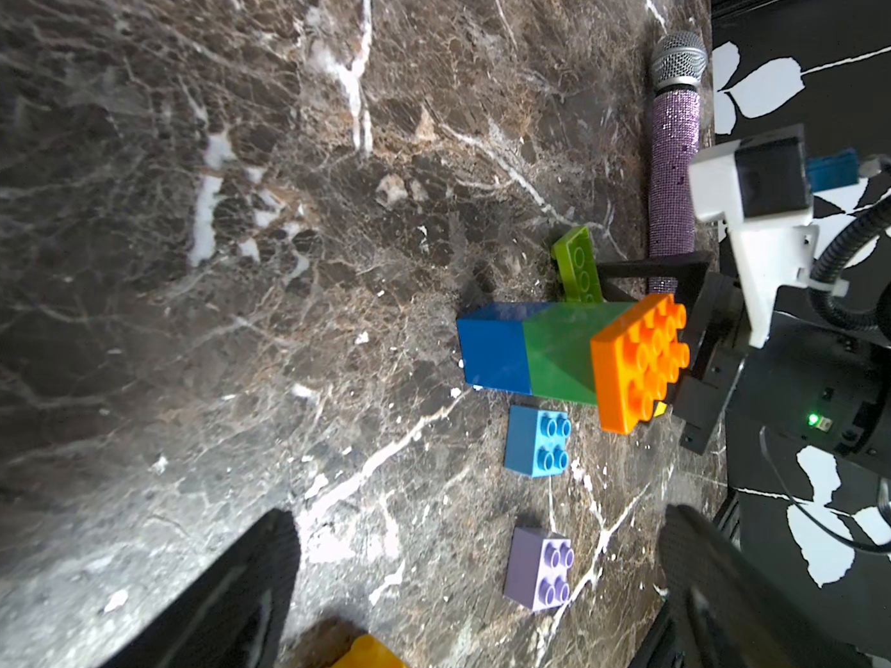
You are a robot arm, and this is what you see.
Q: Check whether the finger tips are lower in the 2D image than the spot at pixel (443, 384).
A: Yes.
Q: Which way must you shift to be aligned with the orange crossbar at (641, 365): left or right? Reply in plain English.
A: Compared with the jaws, the orange crossbar at (641, 365) is off to the right.
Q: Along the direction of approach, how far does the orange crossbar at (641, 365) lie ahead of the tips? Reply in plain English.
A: Projected onto the approach axis, the distance from the fingertips to the orange crossbar at (641, 365) comes to 6cm.
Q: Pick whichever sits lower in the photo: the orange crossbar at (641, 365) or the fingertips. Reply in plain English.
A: In the photo, the fingertips appear lower than the orange crossbar at (641, 365).
